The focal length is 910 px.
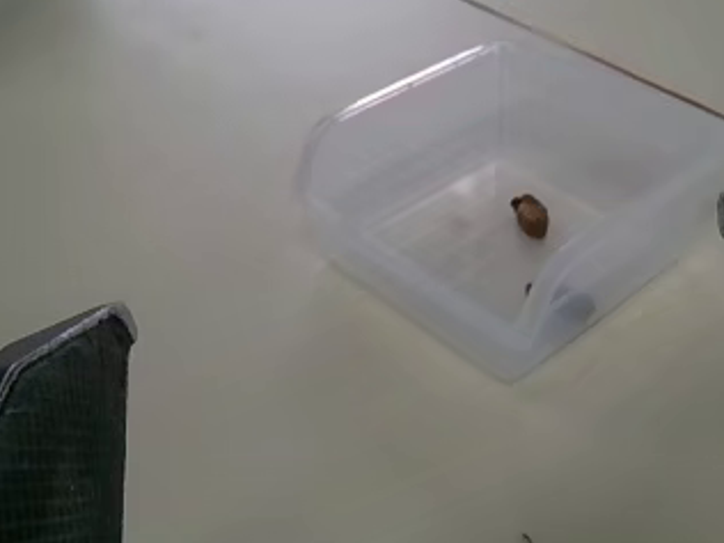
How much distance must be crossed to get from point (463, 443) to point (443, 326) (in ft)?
0.115

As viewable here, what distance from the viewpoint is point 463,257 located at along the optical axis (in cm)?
29.0

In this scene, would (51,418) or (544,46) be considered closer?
(51,418)

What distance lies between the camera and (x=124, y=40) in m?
0.424

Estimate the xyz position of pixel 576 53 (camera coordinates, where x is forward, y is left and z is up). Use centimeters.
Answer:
(40.4, -9.6, 9.8)

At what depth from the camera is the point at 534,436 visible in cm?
23.4

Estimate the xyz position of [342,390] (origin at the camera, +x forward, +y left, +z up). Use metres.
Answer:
(0.245, 0.005, -0.032)

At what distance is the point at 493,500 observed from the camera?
0.711 feet

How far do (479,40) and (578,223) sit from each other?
15.2 cm

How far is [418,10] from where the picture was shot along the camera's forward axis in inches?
17.72

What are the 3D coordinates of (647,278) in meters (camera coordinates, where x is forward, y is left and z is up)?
(0.282, -0.088, -0.002)

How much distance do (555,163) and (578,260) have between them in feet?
0.268

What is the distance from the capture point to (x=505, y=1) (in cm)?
45.7

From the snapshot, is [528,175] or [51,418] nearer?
[51,418]

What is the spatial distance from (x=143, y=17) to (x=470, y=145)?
0.205m

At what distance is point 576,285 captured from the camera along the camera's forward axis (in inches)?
10.02

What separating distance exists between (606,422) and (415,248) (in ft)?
0.286

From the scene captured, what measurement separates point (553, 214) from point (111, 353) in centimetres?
23.1

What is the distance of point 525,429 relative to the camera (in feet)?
0.774

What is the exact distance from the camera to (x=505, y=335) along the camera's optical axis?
240 millimetres
